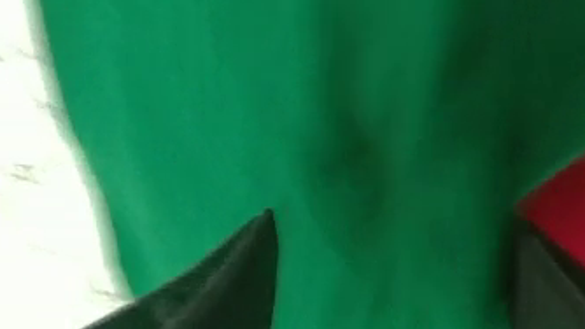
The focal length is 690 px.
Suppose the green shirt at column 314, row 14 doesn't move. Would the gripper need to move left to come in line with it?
yep
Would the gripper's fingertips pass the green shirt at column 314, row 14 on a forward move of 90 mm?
yep
